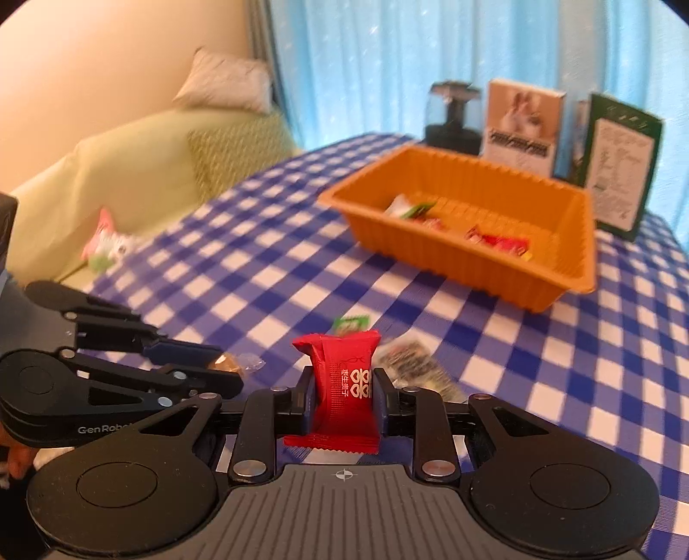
**Question:** Which is further off, the red snack packet at (345, 382) or the green sofa at (142, 171)?
**Answer:** The green sofa

**Question:** Depth of the tray at (572, 262) from the viewer?
**Answer:** ~25.2 cm

**Question:** How far back from the lens is the point at (435, 234)?
**Answer:** ~25.8 cm

**Question:** Depth reading at the point at (282, 76)?
**Answer:** ~124.1 cm

**Question:** The point at (584, 460) closer than 2.5 cm to the lens?
**Answer:** No

**Question:** Is the point at (349, 427) farther from the camera than the point at (135, 202)?
**Answer:** No

**Question:** Need to know the nearer one: the point at (308, 80) or the point at (81, 363).
**Answer:** The point at (81, 363)

**Question:** Checking: how far is the tray at (572, 262) from the red snack packet at (345, 382)?
**Answer:** ~25.9 cm

